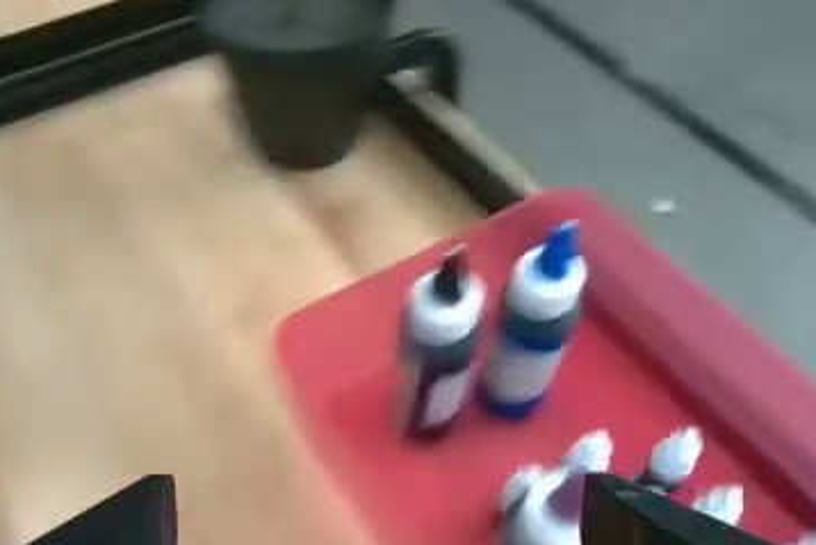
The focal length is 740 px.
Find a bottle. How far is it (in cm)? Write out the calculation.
Location: (550, 272)
Opposite edges: (504, 310), (571, 328)
Size in pixels = √((571 − 504)² + (328 − 310)²) = 69 px
Physical size ≈ 2.8 cm
Distance from the camera = focal length × physical size / size in pixels = 740 × 2.8 / 69 = 30.0 cm
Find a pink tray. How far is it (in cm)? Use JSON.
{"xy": [673, 365], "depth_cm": 36.9}
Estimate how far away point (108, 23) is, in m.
0.550
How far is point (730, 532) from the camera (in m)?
0.084
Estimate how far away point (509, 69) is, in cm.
194.4
